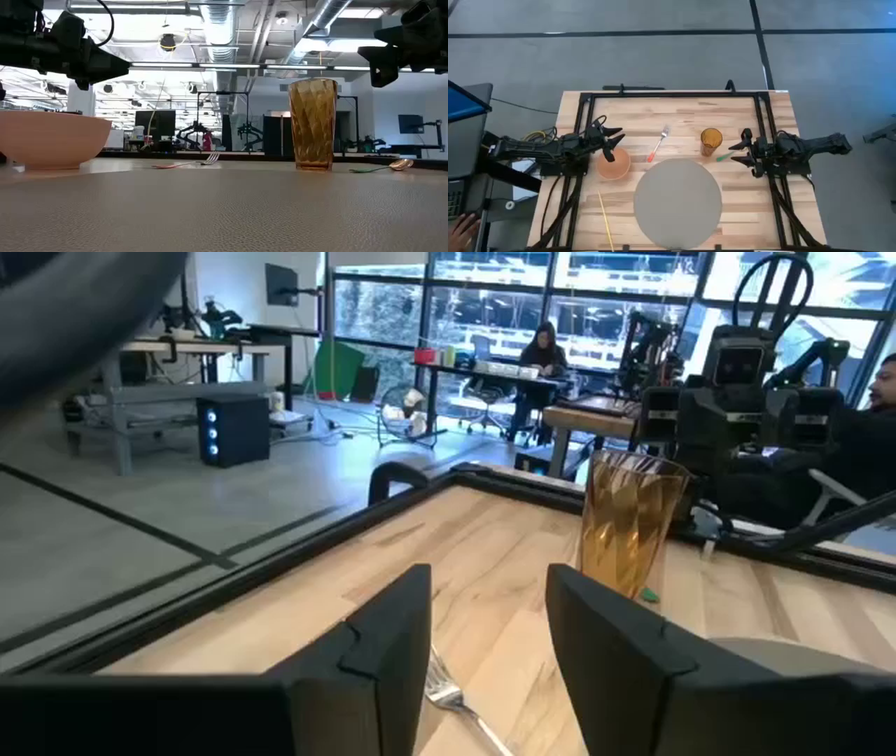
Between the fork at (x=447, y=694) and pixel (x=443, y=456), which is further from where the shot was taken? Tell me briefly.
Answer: Farther: pixel (x=443, y=456)
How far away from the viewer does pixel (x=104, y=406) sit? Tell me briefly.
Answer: Estimated at 3.4 metres.
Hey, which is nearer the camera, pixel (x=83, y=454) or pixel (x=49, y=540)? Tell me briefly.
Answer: pixel (x=49, y=540)
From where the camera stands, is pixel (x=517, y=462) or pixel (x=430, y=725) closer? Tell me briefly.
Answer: pixel (x=430, y=725)
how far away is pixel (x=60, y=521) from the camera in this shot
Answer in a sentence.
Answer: It's about 2.4 metres away.
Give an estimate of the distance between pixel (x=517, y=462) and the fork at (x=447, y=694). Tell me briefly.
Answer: Roughly 2.6 metres.
